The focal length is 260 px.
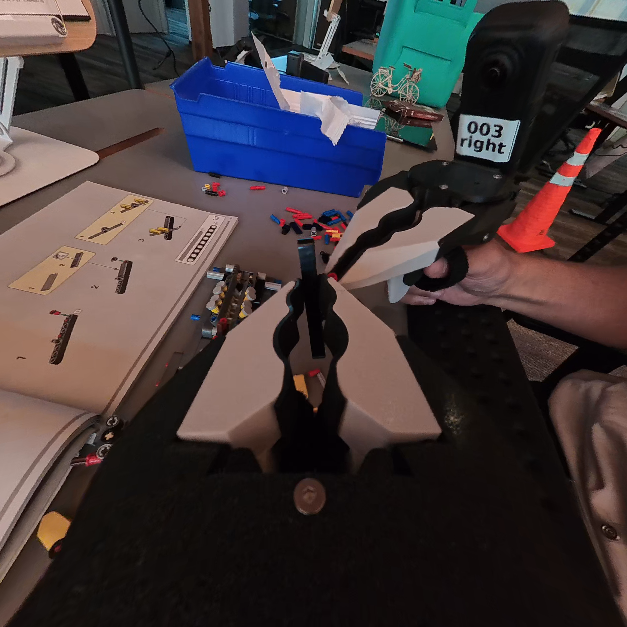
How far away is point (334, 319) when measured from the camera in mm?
105

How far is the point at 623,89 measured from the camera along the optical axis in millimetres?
3000

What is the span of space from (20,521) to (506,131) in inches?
14.18

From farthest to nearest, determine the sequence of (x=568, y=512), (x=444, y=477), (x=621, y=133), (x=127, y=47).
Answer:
(x=621, y=133)
(x=127, y=47)
(x=568, y=512)
(x=444, y=477)

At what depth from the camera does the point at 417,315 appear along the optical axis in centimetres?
27.6

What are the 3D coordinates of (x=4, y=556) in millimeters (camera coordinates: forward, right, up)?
(127, -150, -118)

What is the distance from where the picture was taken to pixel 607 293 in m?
0.267

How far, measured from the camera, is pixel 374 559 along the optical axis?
0.139 feet

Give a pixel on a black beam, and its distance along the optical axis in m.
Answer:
(311, 298), 0.141 m

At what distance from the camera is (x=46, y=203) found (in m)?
0.297

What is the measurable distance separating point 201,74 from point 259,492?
567mm

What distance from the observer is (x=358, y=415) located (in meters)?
0.069

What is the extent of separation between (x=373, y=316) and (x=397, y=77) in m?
1.243

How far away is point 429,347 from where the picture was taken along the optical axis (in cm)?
24.5

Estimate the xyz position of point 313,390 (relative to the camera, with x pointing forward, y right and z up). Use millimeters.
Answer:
(218, 0, -64)

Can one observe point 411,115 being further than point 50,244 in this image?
Yes

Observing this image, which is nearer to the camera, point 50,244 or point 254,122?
point 50,244

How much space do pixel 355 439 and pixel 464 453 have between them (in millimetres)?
26
